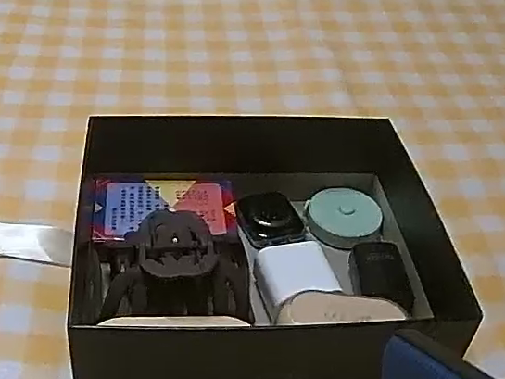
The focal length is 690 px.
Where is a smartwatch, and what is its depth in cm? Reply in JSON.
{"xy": [271, 217], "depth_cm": 44.5}
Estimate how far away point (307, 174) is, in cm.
46.5
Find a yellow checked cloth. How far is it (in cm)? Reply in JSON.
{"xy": [250, 55], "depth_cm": 63.8}
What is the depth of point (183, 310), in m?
0.359
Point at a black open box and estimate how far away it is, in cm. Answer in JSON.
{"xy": [250, 365], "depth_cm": 30.7}
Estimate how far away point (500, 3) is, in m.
0.711
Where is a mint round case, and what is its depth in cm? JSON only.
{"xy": [343, 217], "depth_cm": 44.4}
